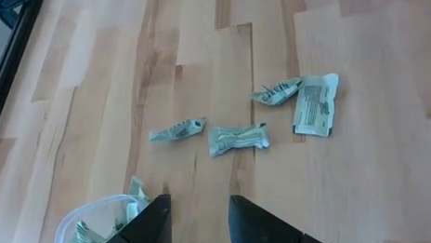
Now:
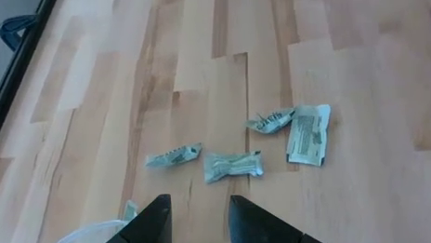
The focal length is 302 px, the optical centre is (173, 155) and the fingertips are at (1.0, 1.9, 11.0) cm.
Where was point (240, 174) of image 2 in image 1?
[245, 146]
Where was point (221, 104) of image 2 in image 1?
[225, 77]
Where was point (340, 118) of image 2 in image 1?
[348, 87]
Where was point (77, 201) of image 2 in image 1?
[82, 178]
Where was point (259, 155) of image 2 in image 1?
[265, 128]
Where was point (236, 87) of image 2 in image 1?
[240, 59]
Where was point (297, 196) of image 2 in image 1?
[303, 168]
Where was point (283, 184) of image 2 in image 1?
[289, 156]
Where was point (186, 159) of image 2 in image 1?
[190, 133]
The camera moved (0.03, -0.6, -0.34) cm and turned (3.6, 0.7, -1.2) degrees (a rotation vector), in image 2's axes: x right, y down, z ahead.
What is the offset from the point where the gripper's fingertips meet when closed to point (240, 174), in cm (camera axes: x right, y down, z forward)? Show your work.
Match in image 1: (245, 146)
Lens distortion: small
Corrected for the turn = (245, 146) rotated by (-3.6, -0.7, 1.2) degrees = (241, 166)
Parallax in y = 166 - 174 = -8 px, too small to triangulate
Depth by eye ≈ 27.9 cm
Right of the camera = (x - centre x) * depth / focal length = (240 - 173) * 27.9 / 302 = 6.2 cm
Down from the camera = (y - centre y) * depth / focal length = (174 - 155) * 27.9 / 302 = 1.8 cm
Offset = (right, down, depth) - fingertips = (6.2, 1.8, 27.9) - (1.0, 1.9, 11.0) = (5.2, -0.1, 16.9) cm
Is that point where the fingertips would close? no
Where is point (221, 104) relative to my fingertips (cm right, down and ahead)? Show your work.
Match in image 1: (225, 77)
Lens distortion: small
Corrected for the turn = (225, 77) rotated by (-3.6, -0.7, 1.2) degrees = (222, 98)
Parallax in y = 98 - 104 = -6 px, too small to triangulate
Depth by eye ≈ 32.4 cm
Right of the camera = (x - centre x) * depth / focal length = (221 - 173) * 32.4 / 302 = 5.1 cm
Down from the camera = (y - centre y) * depth / focal length = (104 - 155) * 32.4 / 302 = -5.5 cm
Offset = (right, down, depth) - fingertips = (5.1, -5.5, 32.4) - (1.0, 1.9, 11.0) = (4.1, -7.4, 21.4) cm
Is that point where the fingertips would close? no
